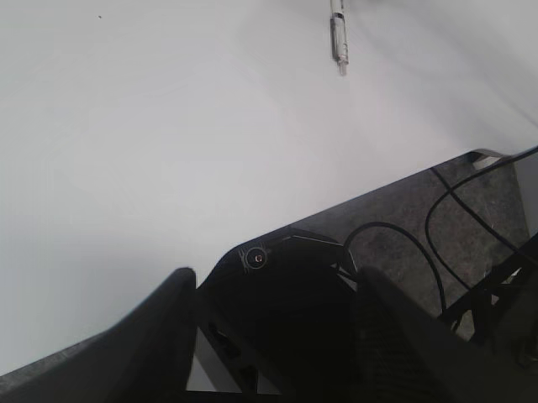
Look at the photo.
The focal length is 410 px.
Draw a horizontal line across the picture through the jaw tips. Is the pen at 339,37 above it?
Yes.
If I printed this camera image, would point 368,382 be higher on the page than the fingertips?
No.
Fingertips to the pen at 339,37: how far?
Around 0.363 meters, I'd say.
